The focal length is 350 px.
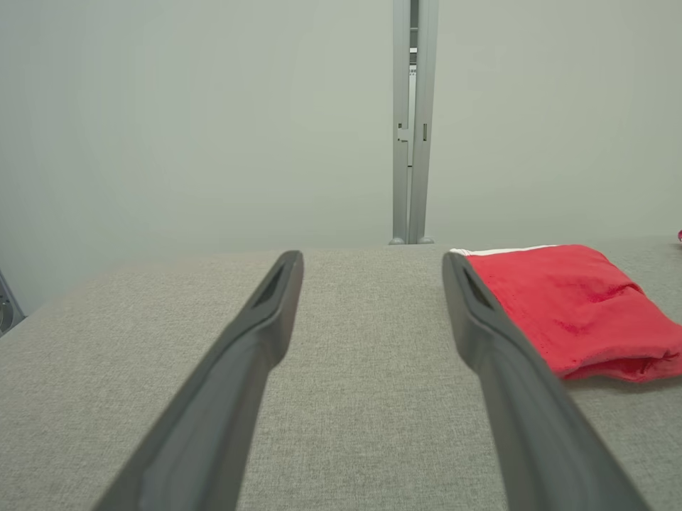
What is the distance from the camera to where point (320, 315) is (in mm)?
353

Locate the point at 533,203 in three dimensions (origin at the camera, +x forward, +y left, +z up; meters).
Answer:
(0.789, -0.456, 0.124)

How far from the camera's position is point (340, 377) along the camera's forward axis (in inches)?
11.13

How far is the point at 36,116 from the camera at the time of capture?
2.343 feet

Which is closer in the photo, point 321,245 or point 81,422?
point 81,422

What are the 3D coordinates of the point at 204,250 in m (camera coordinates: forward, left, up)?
(0.857, 0.330, 0.012)

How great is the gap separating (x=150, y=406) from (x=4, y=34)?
32.57 inches

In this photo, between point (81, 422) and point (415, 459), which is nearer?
point (415, 459)

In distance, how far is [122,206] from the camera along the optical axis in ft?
2.644

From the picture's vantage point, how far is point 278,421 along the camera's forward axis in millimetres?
254

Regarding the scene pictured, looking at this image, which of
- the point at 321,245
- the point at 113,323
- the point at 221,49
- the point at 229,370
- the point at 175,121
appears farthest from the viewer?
the point at 321,245

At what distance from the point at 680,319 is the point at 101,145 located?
0.991m

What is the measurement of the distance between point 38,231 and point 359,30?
0.872 meters

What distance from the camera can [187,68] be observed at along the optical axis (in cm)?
67.2

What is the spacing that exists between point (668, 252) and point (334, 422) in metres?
0.510

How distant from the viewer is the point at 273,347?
3.35 inches

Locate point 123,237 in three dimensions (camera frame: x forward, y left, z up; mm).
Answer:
(843, 521, 44)

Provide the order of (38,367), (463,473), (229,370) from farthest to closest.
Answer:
1. (38,367)
2. (463,473)
3. (229,370)

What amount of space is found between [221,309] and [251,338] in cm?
32.2

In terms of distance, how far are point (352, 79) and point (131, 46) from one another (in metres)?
0.429

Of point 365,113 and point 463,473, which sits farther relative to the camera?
point 365,113

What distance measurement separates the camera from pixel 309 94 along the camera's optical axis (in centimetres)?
69.1

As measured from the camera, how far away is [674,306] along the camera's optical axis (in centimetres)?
32.8
